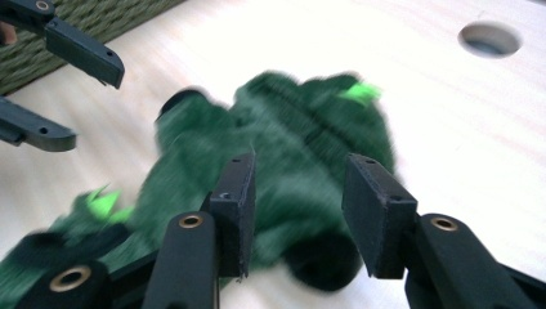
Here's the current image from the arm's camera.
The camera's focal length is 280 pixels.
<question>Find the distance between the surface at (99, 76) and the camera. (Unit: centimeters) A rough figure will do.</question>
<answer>It's 17 cm away.</answer>
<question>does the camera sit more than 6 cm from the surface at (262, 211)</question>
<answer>yes</answer>
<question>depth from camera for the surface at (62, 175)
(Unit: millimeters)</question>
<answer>Roughly 221 mm.</answer>
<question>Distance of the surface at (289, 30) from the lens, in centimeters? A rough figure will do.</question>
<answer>Roughly 29 cm.</answer>
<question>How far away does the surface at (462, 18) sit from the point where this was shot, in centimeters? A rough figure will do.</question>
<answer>Close to 27 cm.</answer>
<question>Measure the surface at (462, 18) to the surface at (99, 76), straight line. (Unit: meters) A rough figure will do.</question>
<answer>Straight line: 0.32 m.</answer>
